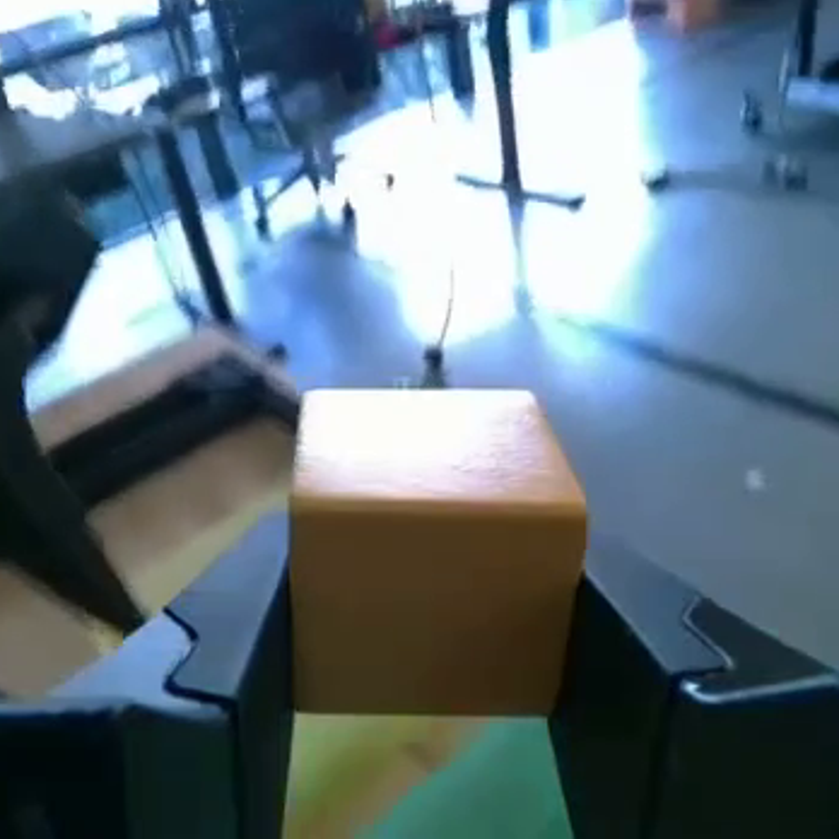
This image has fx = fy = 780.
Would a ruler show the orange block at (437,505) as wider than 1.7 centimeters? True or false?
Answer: true
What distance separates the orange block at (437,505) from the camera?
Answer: 8 centimeters
